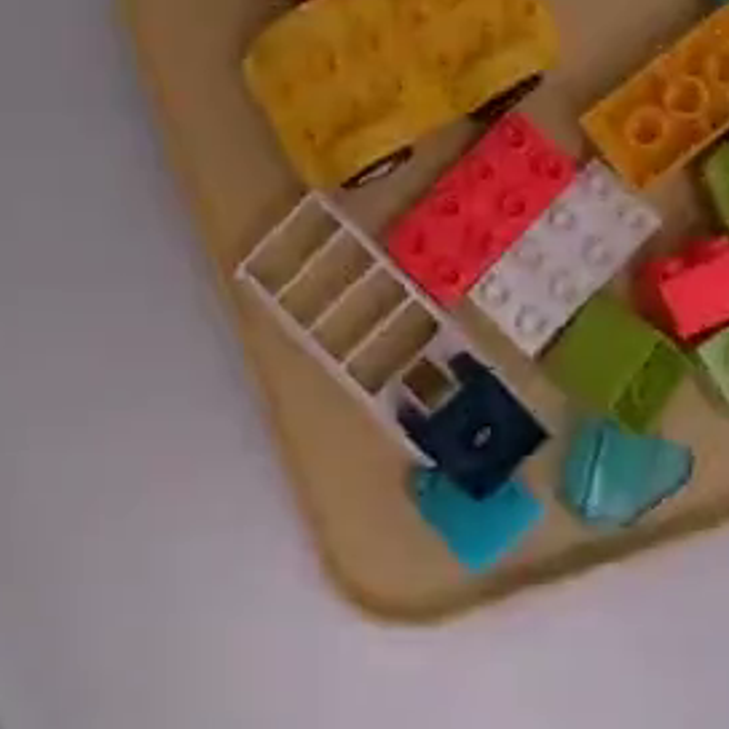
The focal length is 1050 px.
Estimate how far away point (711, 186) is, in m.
0.34
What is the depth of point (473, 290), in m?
0.36
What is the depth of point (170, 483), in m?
0.38
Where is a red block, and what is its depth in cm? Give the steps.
Pixel: (497, 188)
Endpoints: (411, 277), (547, 140)
Apparent size = sqrt((547 - 411)^2 + (277 - 140)^2) = 193 px
Physical size: about 6.4 cm
Depth = focal length * physical size / apparent size = 1050 * 6.4 / 193 = 34.8 cm
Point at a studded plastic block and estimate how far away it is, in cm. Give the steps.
Pixel: (700, 87)
Endpoints: (659, 58), (721, 135)
Apparent size = sqrt((721 - 659)^2 + (135 - 58)^2) = 99 px
Physical size: about 3.2 cm
Depth = focal length * physical size / apparent size = 1050 * 3.2 / 99 = 33.9 cm
